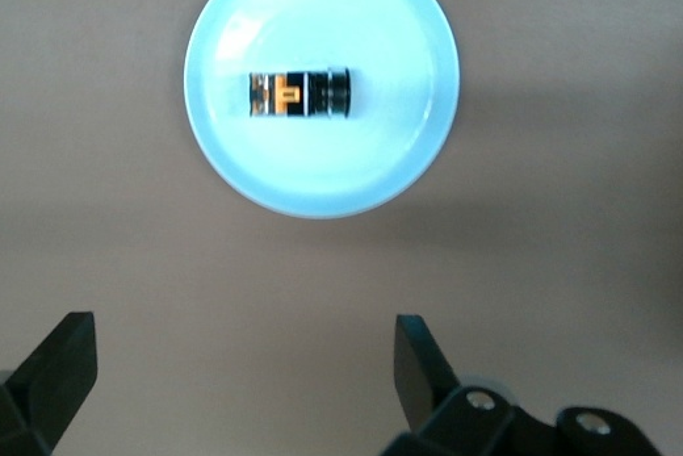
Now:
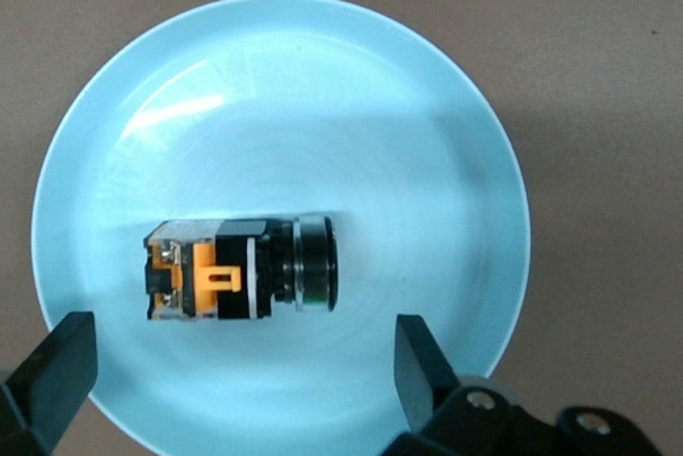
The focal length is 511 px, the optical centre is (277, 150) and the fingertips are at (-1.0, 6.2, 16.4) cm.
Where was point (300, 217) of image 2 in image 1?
[331, 68]
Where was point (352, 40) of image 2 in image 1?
out of view
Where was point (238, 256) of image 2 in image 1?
[299, 81]
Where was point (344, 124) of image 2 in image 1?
[359, 18]
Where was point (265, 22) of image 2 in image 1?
out of view
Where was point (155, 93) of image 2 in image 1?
out of view
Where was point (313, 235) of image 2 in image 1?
[339, 77]
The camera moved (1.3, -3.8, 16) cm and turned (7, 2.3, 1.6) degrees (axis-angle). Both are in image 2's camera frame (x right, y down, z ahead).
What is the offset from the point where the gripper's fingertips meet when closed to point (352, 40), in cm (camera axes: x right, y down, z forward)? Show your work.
In image 1: out of view, so can't triangulate
Depth ≈ 19.1 cm
Right of the camera = (x - centre x) * depth / focal length = (352 - 277) * 19.1 / 511 = 2.8 cm
Down from the camera = (y - centre y) * depth / focal length = (40 - 150) * 19.1 / 511 = -4.1 cm
Offset = (right, down, depth) - fingertips = (2.8, -4.1, 19.1) - (-1.0, 6.2, 16.4) = (3.8, -10.3, 2.7) cm
Is that point where the fingertips would close? no
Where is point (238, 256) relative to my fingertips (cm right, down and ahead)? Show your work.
In image 1: (299, 81)
Lens distortion: small
With the camera's turn undone = (299, 81) rotated by (-7, -2.3, -1.6) degrees = (277, 144)
Disparity in y = 144 - 256 = -112 px
Pixels from centre = 144 - 150 = -6 px
Depth = (focal length * move down - pixels from centre * move ahead) / disparity = (511 * (-3.8) - (-6) * 16) / (-112) = (-1941.8 - (-96)) / (-112) = -1845.8 / (-112) = 16.5 cm
Right of the camera = (x - centre x) * depth / focal length = (238 - 277) * 16.5 / 511 = -1.3 cm
Down from the camera = (y - centre y) * depth / focal length = (256 - 150) * 16.5 / 511 = 3.4 cm
Offset = (right, down, depth) - fingertips = (-1.3, 3.4, 16.5) - (-1.0, 6.2, 16.4) = (-0.3, -2.8, 0.1) cm
Is that point where the fingertips would close? no
